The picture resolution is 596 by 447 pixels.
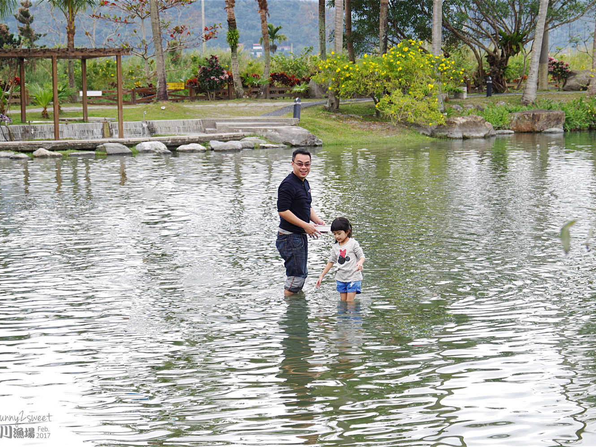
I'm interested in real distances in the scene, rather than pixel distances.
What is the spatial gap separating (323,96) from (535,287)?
117 feet

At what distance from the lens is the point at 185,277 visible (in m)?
8.91

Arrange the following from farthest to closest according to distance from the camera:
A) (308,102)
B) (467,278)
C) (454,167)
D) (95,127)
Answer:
(308,102) → (95,127) → (454,167) → (467,278)

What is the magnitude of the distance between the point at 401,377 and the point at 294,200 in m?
2.71

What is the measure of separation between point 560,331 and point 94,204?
34.9 ft

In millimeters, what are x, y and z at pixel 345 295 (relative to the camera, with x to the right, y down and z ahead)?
(527, 802, 7630)

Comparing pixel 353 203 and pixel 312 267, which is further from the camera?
pixel 353 203

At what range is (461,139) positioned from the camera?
107ft

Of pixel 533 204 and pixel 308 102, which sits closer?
pixel 533 204

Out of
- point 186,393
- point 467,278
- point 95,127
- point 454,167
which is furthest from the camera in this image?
point 95,127

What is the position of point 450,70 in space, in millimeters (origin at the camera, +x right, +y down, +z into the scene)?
(7419, -7473, 33435)

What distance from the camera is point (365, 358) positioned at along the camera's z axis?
6.01 metres

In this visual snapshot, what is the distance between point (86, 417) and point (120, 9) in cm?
4165

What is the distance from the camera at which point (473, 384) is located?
536cm

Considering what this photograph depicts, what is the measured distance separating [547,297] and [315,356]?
313 cm

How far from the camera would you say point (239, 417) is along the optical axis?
490 cm

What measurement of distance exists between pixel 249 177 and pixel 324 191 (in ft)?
11.8

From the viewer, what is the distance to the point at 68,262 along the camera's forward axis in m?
9.75

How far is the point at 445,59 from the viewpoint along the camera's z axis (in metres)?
33.6

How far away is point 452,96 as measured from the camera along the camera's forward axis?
42.1 meters

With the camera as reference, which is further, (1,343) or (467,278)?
(467,278)

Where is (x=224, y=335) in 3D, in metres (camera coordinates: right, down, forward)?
(-0.71, 1.09, 6.68)

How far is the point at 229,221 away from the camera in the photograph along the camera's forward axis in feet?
41.7
